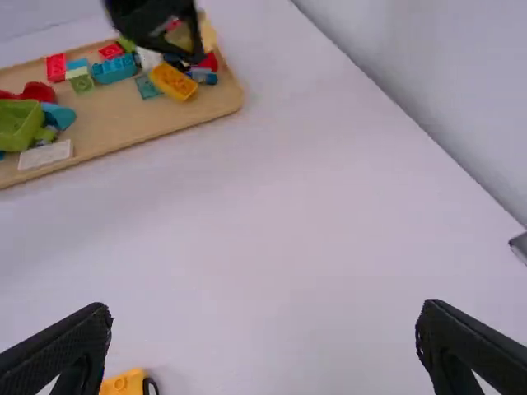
how far sideways is the dark wheel seen at (x=146, y=383) from the tool tip
Answer in inches.
3.8 in to the left
How far to the side of the end effector does the white block seen at (x=34, y=158) lie in inches?
11.8 in to the left
In the camera on the hand, the dark wheel seen at (x=146, y=383) is how much up or down from the gripper center line in inches?
6.9 in down
What forward distance along the gripper's axis separates the fingertips from the dark wheel seen at (x=146, y=383) in inches?
3.9 in
6 in forward along the gripper axis — would that still leave it short of the white block seen at (x=34, y=158)? (Y/N)
Y
